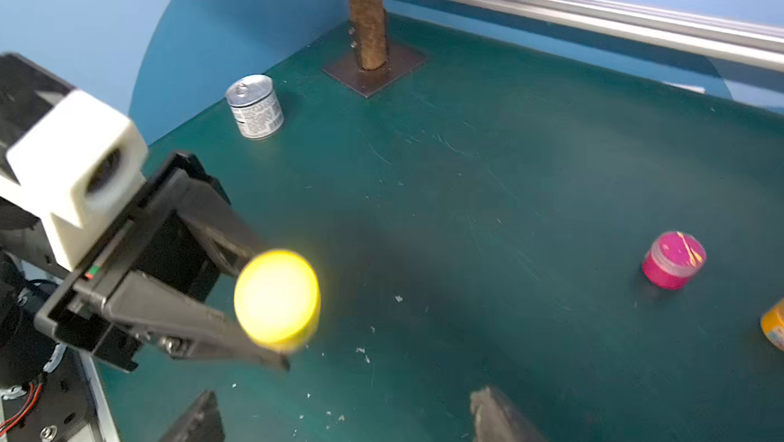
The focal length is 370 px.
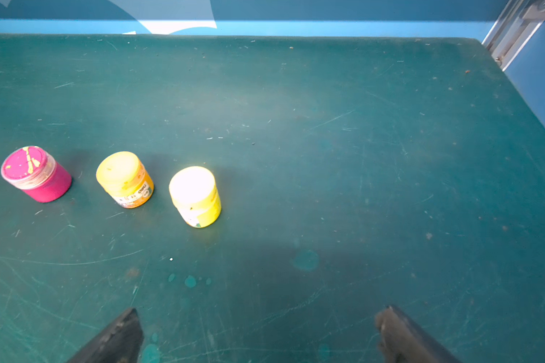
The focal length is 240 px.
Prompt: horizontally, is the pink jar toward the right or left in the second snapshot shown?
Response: left

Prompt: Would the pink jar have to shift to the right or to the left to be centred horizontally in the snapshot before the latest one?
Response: left

